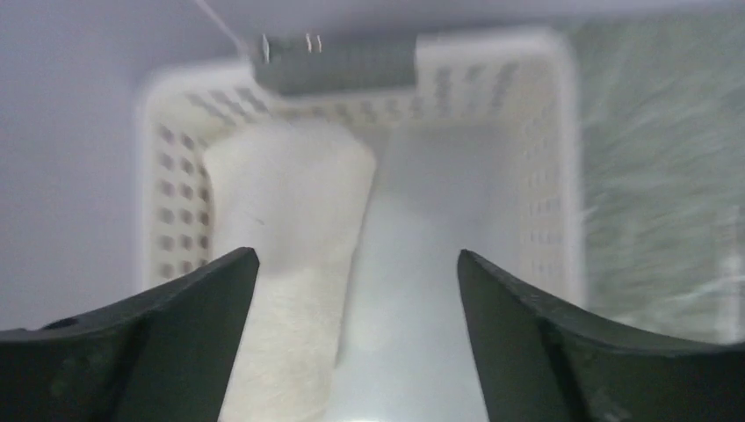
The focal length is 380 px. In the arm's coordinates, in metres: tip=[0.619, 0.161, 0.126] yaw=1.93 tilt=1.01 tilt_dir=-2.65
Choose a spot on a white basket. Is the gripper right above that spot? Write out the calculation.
White basket: at (495, 75)
Where the gripper would land: (393, 256)
Offset right in the image ≈ 0.058 m
Offset up in the image ≈ 0.087 m
Image right, in the arm's axes = (cos(yaw), sin(yaw)) = (cos(1.93), sin(1.93)) = (-0.352, 0.936)
Image up, in the arm's axes = (-sin(yaw), cos(yaw)) = (-0.936, -0.352)
Move = offset right · image right + offset up · image up = 0.058 · (-0.352, 0.936) + 0.087 · (-0.936, -0.352) = (-0.102, 0.024) m
New position = tip + move = (0.619, 0.161) + (-0.102, 0.024) = (0.517, 0.185) m
Distance to move = √((-0.102)² + 0.024²) = 0.105 m
Lined up (within 0.02 m)? 0.105 ≥ 0.02, so no
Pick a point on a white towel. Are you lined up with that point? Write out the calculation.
White towel: at (291, 170)
Where the gripper would land: (393, 256)
Offset right in the image ≈ -0.050 m
Offset up in the image ≈ 0.046 m
Image right, in the arm's axes = (cos(yaw), sin(yaw)) = (cos(1.93), sin(1.93)) = (-0.352, 0.936)
Image up, in the arm's axes = (-sin(yaw), cos(yaw)) = (-0.936, -0.352)
Move = offset right · image right + offset up · image up = -0.050 · (-0.352, 0.936) + 0.046 · (-0.936, -0.352) = (-0.025, -0.063) m
New position = tip + move = (0.619, 0.161) + (-0.025, -0.063) = (0.594, 0.098) m
Distance to move = √((-0.025)² + (-0.063)²) = 0.068 m
Lined up (within 0.02 m)? 0.068 ≥ 0.02, so no
